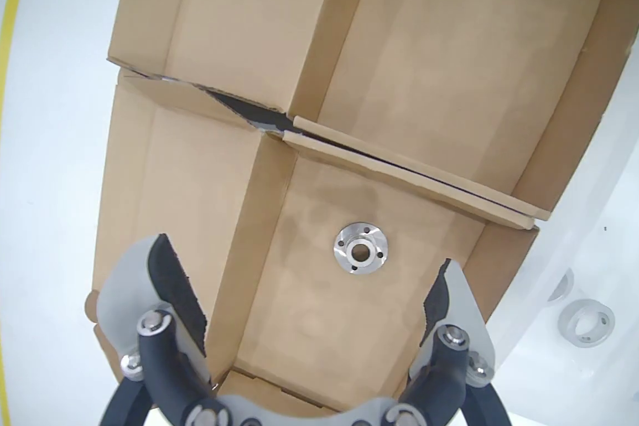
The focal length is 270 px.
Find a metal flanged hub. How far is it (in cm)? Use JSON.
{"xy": [360, 247], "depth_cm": 28.3}
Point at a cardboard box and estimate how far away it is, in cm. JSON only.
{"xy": [448, 97], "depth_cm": 23.8}
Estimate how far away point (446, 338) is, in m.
0.08
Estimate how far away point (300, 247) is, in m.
0.30
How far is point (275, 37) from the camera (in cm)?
20.3
